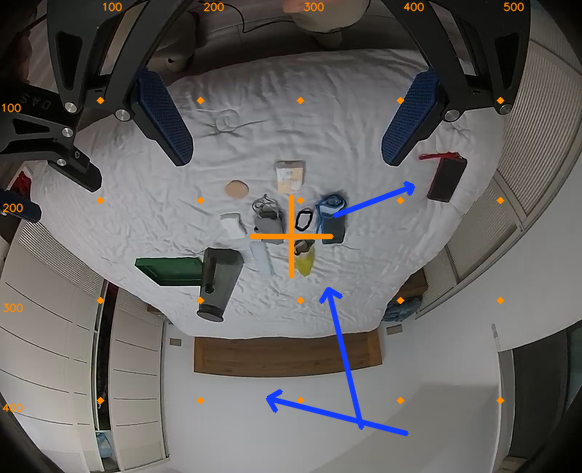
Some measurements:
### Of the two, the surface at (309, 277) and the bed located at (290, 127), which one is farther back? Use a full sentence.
Of the surface at (309, 277) and the bed located at (290, 127), the one with the larger depth is the surface at (309, 277).

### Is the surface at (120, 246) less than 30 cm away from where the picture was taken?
no

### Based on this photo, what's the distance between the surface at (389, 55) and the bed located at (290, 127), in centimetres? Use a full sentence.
As the crow flies, the surface at (389, 55) to the bed located at (290, 127) is 25.9 cm.

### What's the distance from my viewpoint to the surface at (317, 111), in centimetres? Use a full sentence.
Looking through the camera, the surface at (317, 111) is about 33.3 cm away.

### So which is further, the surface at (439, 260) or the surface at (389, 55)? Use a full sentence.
From the camera's viewpoint, the farther of the surface at (439, 260) and the surface at (389, 55) is the surface at (439, 260).

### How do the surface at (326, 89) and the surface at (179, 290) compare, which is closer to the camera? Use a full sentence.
In this photo, of the surface at (326, 89) and the surface at (179, 290), the one closer to the camera is the surface at (326, 89).

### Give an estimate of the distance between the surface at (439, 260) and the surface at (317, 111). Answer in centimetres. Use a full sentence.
The actual distance between the surface at (439, 260) and the surface at (317, 111) is close to 161.9 cm.

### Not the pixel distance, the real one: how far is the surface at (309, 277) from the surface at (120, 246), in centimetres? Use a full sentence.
The segment joining the surface at (309, 277) and the surface at (120, 246) has a length of 72.0 cm.

